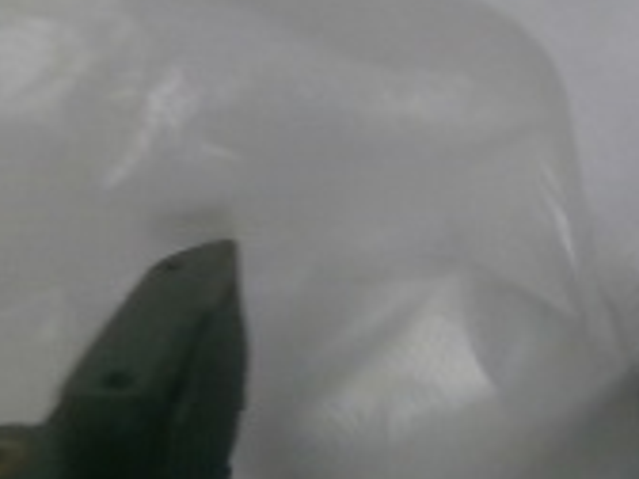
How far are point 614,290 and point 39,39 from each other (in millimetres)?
101

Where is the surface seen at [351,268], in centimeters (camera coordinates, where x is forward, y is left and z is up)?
(10.5, -0.4, -0.4)

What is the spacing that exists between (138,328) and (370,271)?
0.03m

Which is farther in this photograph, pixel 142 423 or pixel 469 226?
pixel 469 226

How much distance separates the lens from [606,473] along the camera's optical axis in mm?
90

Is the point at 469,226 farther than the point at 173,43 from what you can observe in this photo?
No

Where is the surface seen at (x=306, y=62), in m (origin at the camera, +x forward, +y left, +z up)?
(0.126, 0.002, 0.027)

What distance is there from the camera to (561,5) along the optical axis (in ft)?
0.47

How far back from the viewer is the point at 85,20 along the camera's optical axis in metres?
0.14

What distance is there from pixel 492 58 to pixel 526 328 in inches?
1.84

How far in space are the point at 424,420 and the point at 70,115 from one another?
0.07 metres

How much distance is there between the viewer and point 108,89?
0.431 ft

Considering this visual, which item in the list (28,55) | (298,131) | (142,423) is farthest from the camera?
(28,55)

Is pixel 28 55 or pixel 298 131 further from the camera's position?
pixel 28 55

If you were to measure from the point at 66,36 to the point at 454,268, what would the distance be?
80mm

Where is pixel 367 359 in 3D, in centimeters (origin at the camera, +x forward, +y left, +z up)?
(9.7, -0.6, -1.4)

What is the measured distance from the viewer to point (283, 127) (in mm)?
119

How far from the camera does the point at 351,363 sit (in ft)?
0.32

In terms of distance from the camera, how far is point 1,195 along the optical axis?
0.12m

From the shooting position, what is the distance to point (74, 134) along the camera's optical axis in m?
0.13

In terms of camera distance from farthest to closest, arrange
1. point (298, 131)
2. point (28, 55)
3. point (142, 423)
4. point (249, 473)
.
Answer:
point (28, 55)
point (298, 131)
point (249, 473)
point (142, 423)

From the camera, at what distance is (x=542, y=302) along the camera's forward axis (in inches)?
3.85
